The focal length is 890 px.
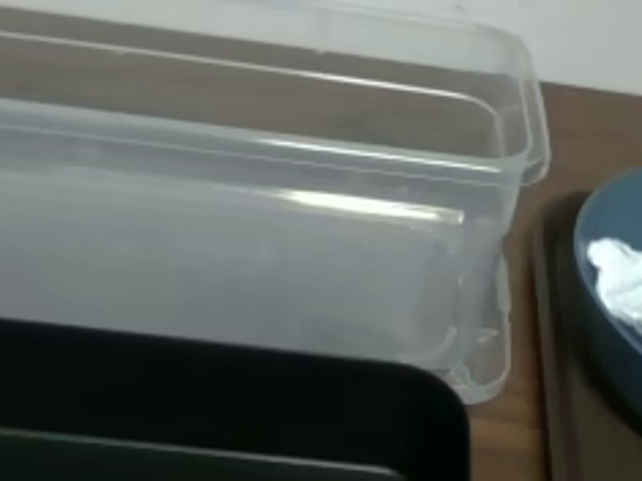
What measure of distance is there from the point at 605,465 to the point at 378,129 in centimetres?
18.6

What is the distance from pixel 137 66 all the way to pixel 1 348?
0.543ft

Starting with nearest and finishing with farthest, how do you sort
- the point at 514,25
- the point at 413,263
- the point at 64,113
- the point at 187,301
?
the point at 64,113 → the point at 413,263 → the point at 187,301 → the point at 514,25

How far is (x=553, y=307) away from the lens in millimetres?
390

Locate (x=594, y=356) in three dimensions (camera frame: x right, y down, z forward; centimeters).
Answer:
(10.9, 4.7, 34.4)

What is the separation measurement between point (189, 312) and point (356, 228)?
7.5 cm

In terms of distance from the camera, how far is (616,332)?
31.8cm

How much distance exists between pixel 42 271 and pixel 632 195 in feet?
0.830

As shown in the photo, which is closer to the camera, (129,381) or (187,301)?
(129,381)

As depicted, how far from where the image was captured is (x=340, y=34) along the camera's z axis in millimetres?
396

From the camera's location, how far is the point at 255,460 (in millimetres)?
314

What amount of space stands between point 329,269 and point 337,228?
0.062ft

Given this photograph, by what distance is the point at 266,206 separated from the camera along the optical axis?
307mm

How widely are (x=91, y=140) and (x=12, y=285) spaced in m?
0.077

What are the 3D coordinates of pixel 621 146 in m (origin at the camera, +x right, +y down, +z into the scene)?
(0.188, -0.059, 0.532)

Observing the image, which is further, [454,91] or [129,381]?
[454,91]

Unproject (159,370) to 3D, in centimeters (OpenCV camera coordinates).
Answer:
(-5.1, 4.2, 30.5)

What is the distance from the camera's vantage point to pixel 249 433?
0.313 m

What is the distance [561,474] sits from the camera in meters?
0.310

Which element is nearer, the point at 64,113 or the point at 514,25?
the point at 64,113

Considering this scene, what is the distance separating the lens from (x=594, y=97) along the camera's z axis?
23.17 inches

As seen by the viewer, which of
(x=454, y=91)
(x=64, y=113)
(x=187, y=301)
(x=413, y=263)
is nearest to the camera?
(x=64, y=113)

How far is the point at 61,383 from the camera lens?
312 millimetres
